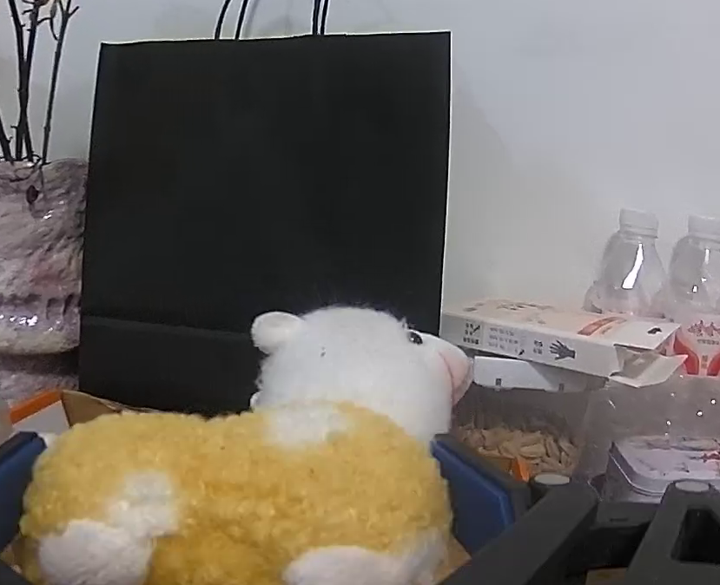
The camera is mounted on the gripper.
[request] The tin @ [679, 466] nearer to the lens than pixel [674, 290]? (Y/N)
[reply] Y
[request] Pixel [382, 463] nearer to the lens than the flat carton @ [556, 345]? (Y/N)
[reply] Y
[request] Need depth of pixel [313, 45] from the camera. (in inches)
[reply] 15.5 in
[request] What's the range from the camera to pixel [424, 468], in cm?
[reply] 12.2 cm
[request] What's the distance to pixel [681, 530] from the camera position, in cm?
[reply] 8.0 cm
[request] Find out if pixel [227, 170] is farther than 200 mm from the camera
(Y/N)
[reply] Y
